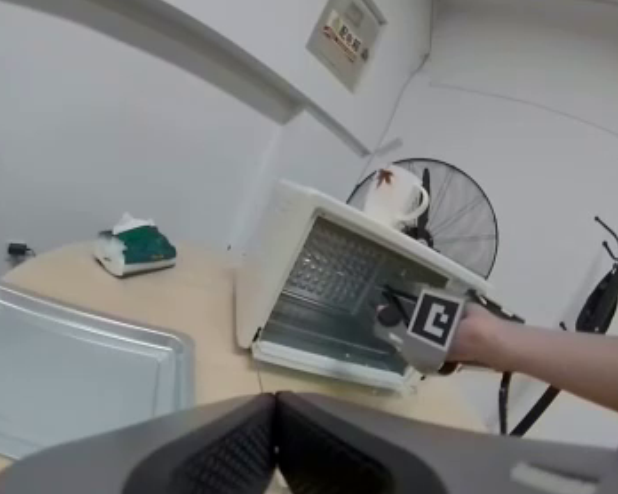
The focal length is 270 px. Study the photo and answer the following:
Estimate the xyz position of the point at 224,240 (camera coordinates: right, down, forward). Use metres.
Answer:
(-0.478, -0.039, 1.473)

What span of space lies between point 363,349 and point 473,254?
0.966 meters

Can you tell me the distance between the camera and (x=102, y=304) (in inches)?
12.79

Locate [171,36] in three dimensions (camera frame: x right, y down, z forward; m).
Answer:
(-0.514, -0.862, 0.836)

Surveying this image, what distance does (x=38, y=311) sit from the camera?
0.231 m

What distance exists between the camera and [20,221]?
2.282ft

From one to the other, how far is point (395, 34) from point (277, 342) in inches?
76.83

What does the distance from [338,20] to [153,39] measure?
36.62 inches

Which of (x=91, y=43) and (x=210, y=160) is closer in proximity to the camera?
(x=91, y=43)

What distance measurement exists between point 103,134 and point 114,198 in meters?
0.274

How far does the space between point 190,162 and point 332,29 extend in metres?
1.005

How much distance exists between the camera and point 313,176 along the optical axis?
1.601 m

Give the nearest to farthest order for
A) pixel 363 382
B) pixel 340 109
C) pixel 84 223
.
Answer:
pixel 363 382, pixel 84 223, pixel 340 109

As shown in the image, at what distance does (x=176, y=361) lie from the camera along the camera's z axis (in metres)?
0.299

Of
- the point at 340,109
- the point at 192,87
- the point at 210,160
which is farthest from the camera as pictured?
the point at 340,109

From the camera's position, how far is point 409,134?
171.6 cm

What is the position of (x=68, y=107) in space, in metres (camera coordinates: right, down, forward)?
(-0.856, -0.540, 0.691)

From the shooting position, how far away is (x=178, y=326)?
37.9 centimetres

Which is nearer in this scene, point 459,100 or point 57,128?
point 57,128

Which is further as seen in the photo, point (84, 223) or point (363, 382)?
point (84, 223)

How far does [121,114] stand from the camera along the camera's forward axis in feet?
2.772

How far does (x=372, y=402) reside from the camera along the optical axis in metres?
0.428

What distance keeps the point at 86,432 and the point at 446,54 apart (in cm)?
243.0
